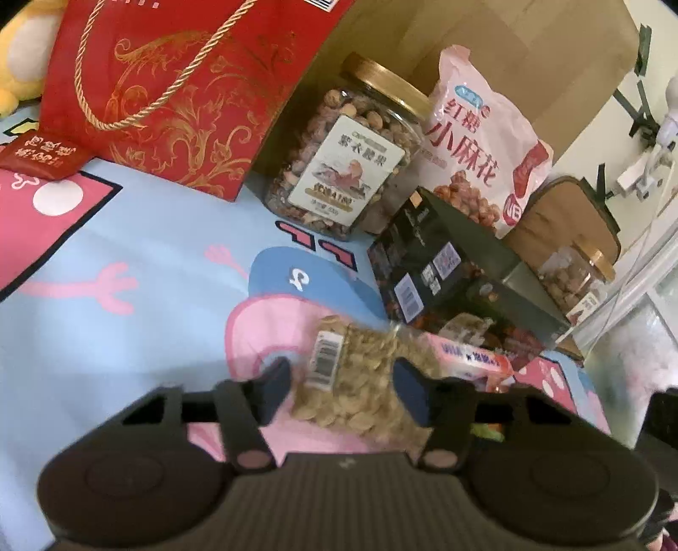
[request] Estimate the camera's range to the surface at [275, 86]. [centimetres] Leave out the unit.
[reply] 17.6
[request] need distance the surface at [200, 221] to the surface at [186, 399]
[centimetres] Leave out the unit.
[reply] 15.4
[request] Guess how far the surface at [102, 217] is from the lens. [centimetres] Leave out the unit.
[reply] 14.7
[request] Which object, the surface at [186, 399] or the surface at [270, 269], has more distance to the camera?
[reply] surface at [270, 269]
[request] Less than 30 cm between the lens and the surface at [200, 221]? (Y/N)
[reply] Y
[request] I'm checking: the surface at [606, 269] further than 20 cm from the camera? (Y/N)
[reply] Y
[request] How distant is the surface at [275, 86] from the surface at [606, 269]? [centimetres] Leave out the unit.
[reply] 46.5
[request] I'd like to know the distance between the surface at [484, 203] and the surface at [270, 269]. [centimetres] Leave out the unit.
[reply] 25.0
